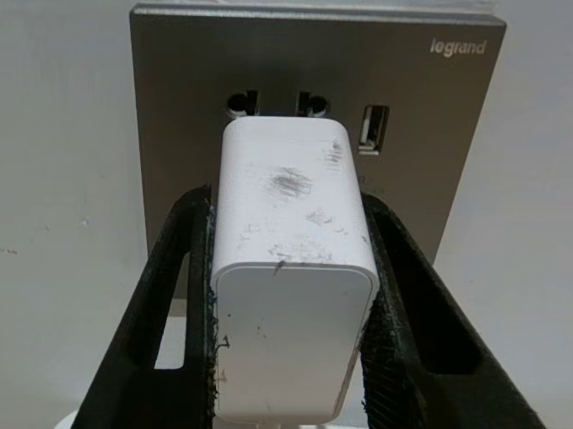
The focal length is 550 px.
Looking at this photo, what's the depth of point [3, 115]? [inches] 5.4 inches
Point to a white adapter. [291, 281]
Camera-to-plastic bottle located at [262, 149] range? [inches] plastic bottle not visible
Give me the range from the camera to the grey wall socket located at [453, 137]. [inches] 5.6 inches
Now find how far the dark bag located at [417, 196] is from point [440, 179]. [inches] no dark bag in this image
